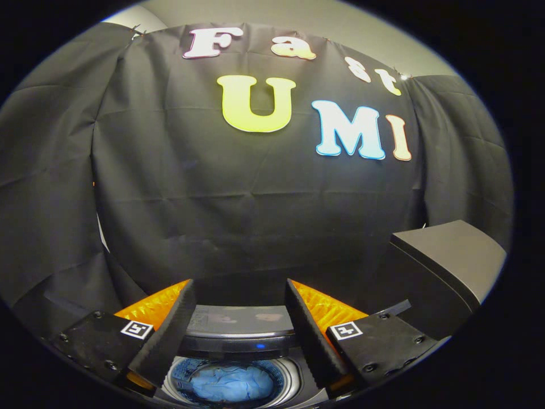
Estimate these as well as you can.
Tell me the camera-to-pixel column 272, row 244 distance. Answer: approximately 76.2 centimeters
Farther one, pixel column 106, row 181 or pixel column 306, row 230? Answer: pixel column 306, row 230
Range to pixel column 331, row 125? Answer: approximately 72.1 centimeters
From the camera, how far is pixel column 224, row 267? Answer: approximately 72.5 centimeters
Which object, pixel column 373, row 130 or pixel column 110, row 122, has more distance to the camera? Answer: pixel column 373, row 130
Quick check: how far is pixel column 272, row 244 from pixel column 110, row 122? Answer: approximately 84.6 centimeters
